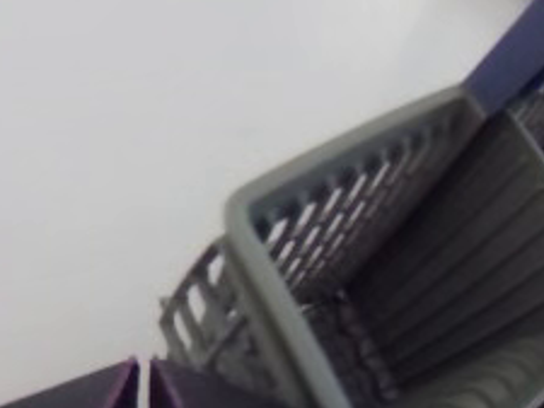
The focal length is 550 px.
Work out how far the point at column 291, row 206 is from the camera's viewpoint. 4.0in
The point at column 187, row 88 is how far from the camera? 9.9in
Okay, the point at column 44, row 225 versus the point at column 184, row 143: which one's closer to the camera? the point at column 44, row 225
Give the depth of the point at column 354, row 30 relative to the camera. 12.0in
